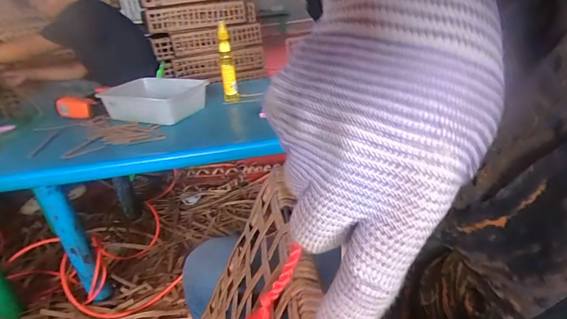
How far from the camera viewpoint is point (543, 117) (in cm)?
14.4

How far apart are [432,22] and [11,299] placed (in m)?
1.258

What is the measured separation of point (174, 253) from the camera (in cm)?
124.5

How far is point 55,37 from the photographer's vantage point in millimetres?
1502

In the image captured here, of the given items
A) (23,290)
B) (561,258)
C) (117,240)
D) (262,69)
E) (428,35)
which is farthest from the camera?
(262,69)

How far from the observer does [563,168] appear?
0.443ft

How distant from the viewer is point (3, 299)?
0.967 meters

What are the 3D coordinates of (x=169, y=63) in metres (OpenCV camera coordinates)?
(-0.739, -0.623, 2.259)

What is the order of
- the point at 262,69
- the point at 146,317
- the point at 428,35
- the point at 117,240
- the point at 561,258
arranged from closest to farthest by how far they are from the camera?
the point at 428,35
the point at 561,258
the point at 146,317
the point at 117,240
the point at 262,69

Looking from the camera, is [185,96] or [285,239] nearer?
[285,239]

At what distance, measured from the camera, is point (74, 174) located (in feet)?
2.503

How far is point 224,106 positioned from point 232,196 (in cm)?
59.6

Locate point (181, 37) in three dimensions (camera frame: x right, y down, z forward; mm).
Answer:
(-652, -779, 2224)

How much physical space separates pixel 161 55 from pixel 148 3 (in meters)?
0.318

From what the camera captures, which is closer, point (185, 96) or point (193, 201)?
point (185, 96)

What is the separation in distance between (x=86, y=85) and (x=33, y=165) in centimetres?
109.7

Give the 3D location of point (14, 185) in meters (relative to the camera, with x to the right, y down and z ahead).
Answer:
(-0.581, 0.057, 0.755)

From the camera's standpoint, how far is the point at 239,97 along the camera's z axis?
1092mm

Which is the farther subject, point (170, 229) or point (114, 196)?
point (114, 196)

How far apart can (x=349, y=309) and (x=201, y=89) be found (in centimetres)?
96.3

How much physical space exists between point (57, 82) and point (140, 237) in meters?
0.894

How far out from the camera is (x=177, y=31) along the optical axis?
7.241ft

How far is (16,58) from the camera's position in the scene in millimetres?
1565
